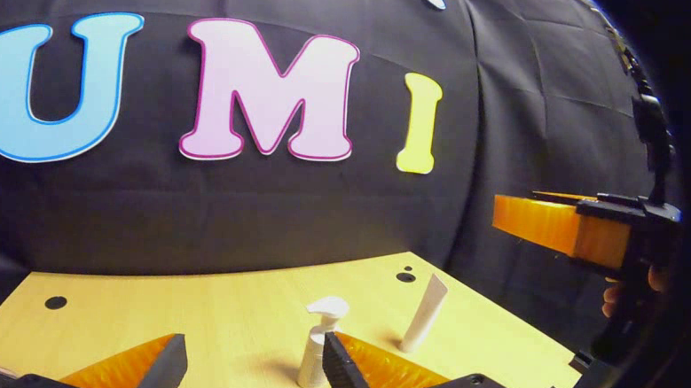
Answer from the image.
- Can you tell me whether the wooden table at (239, 309) or the spot at (447, 131) is closer to the camera? Reply in plain English.
- The wooden table at (239, 309) is closer to the camera.
- Estimate how far from the lens the spot at (34, 314) is. Use cm. Reply in plain English.
- Approximately 24.7 centimetres.
- What is the depth value of the spot at (396, 313)? Use cm. Reply in plain English.
- Depth: 57.2 centimetres.
- Work out how far the spot at (325, 89) is from the camera's viewpoint. Use cm. Reply in plain English.
- 54.9 centimetres from the camera.
- how far away is the spot at (276, 157) from the camera in this shot
Use cm. Reply in plain English.
- Around 54.6 centimetres.
- please estimate depth for the spot at (406, 157)
Use cm. Reply in plain English.
- The depth is 74.2 centimetres.
- Range to the spot at (87, 75)? Use cm. Reply in plain English.
- Somewhere near 28.9 centimetres.
